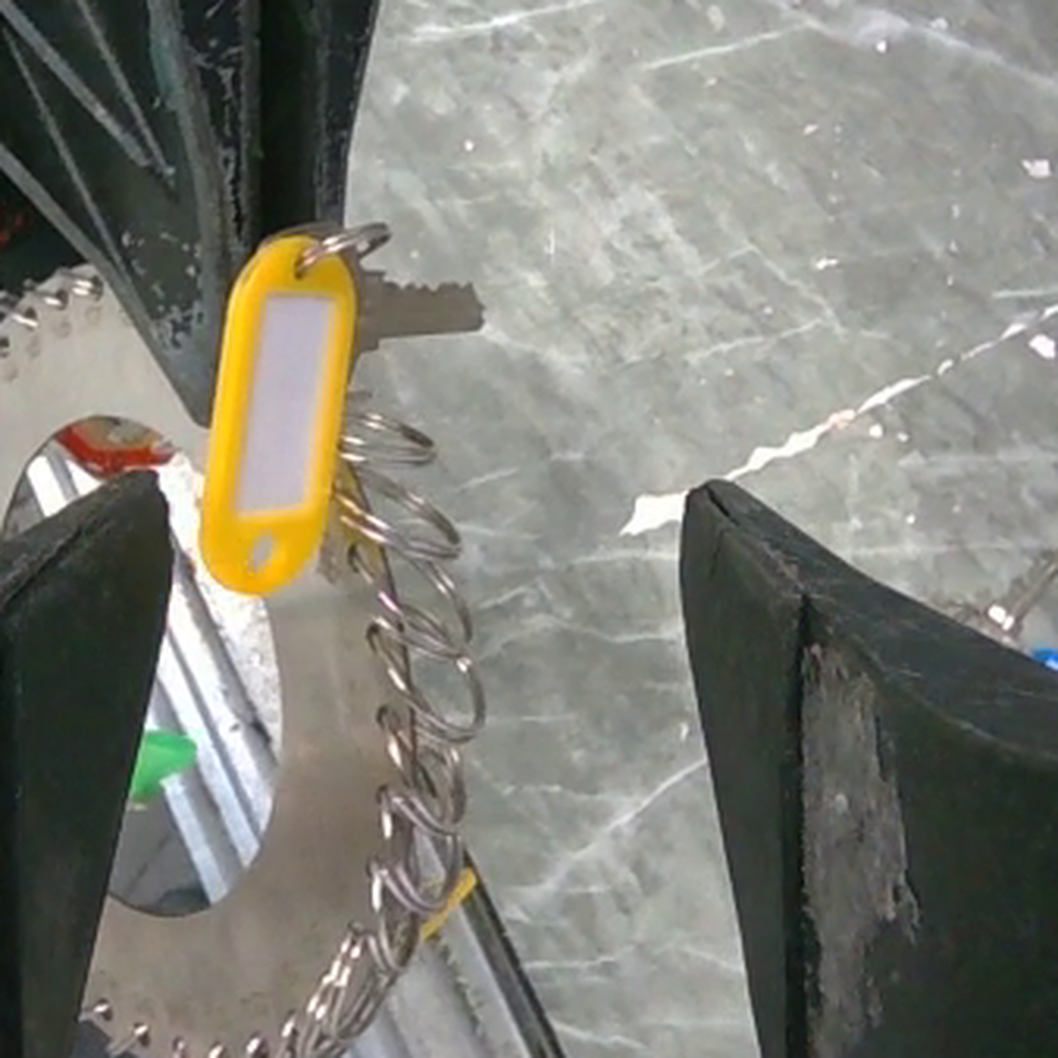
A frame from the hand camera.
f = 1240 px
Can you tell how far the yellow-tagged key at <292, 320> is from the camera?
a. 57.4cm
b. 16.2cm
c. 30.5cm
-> b.
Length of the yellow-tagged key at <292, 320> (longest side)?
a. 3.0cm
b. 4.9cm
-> b.
